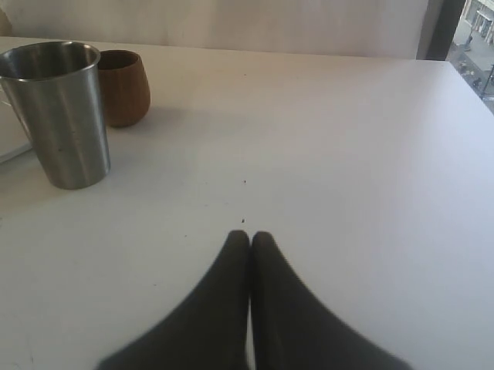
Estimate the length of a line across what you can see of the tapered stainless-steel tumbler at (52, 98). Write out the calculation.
True size ≈ 13.3 cm
Endpoints: (47, 43), (61, 187)
Size in the image = sqrt((61 - 47)^2 + (187 - 43)^2) = 145 px
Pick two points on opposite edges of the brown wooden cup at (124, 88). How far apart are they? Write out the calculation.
True size ≈ 9.1 cm
Endpoints: (119, 50), (130, 125)
Size in the image = sqrt((130 - 119)^2 + (125 - 50)^2) = 76 px
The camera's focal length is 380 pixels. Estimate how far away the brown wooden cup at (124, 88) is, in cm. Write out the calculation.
Distance = focal length * true size / size in the image = 380 * 9.1 / 76 = 45.5 cm
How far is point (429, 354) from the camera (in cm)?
24.3
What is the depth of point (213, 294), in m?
0.08
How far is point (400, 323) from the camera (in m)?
0.26
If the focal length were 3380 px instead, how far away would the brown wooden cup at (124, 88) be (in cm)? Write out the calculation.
Distance = focal length * true size / size in the image = 3380 * 9.1 / 76 = 404.7 cm
